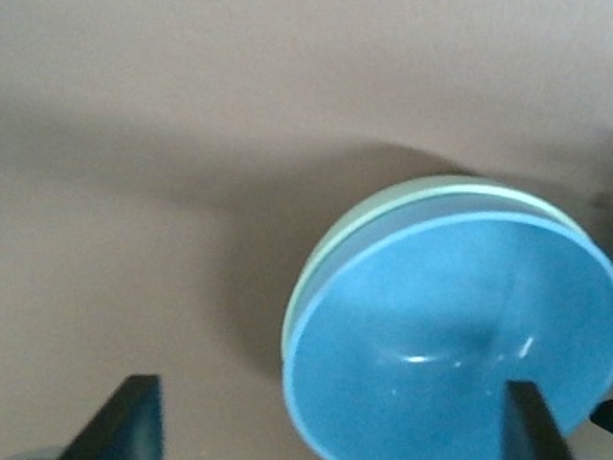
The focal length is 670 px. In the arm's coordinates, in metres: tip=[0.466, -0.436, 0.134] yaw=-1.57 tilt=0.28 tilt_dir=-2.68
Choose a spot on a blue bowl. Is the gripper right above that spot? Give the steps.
Blue bowl: pixel (465, 292)
Going straight down, the gripper lands at: (317, 291)
Error right in the image ≈ 0.068 m
Error up in the image ≈ -0.039 m
Image right, in the arm's axes = (cos(yaw), sin(yaw)) = (cos(-1.57), sin(-1.57)) = (0.001, -1.000)
Image up, in the arm's axes = (-sin(yaw), cos(yaw)) = (1.000, 0.001)
Move = error right * image right + error up * image up = 0.068 * (0.001, -1.000) + (-0.039) * (1.000, 0.001) = (-0.039, -0.068) m
New position = tip + move = (0.466, -0.436) + (-0.039, -0.068) = (0.427, -0.504) m
Distance to move = sqrt((-0.039)^2 + (-0.068)^2) = 0.078 m
Lined up (within 0.02 m)? 0.078 >= 0.02, so no
